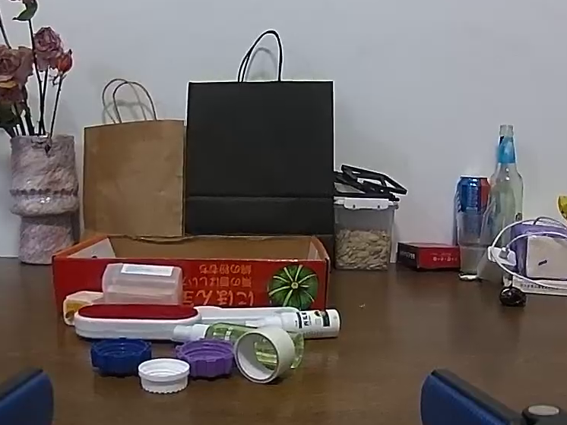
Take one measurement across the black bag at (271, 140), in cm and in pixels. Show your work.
Real span ≈ 25.2 cm
Edge pixels: (185, 140), (333, 140)
Span in pixels = 333 - 185 = 148 px
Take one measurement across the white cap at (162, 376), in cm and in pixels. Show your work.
Real span ≈ 4.0 cm
Edge pixels: (138, 376), (189, 376)
Span in pixels = 189 - 138 = 51 px
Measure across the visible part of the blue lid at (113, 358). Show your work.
Real span ≈ 5.1 cm
Edge pixels: (90, 358), (150, 358)
Span in pixels = 150 - 90 = 60 px
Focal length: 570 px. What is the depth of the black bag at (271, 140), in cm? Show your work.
Distance from the camera = focal length * real span / span in pixels = 570 * 25.2 / 148 = 97.1 cm
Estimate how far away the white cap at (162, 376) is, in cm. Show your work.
Distance from the camera = focal length * real span / span in pixels = 570 * 4.0 / 51 = 44.7 cm
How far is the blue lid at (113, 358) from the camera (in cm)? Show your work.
Distance from the camera = focal length * real span / span in pixels = 570 * 5.1 / 60 = 48.5 cm
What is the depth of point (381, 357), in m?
0.516
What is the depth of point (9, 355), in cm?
51.0
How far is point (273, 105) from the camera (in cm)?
94.0
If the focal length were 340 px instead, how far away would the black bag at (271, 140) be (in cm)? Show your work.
Distance from the camera = focal length * real span / span in pixels = 340 * 25.2 / 148 = 57.9 cm
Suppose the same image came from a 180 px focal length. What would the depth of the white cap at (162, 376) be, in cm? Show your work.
Distance from the camera = focal length * real span / span in pixels = 180 * 4.0 / 51 = 14.1 cm
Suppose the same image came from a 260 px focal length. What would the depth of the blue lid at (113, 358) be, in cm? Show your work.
Distance from the camera = focal length * real span / span in pixels = 260 * 5.1 / 60 = 22.1 cm
